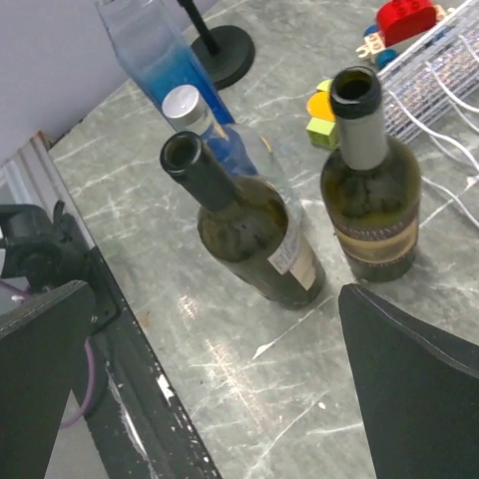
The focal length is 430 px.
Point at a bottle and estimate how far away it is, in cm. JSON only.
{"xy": [251, 239], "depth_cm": 32.7}
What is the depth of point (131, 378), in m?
0.542
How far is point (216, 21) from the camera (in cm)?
71.2
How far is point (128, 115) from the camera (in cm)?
71.0
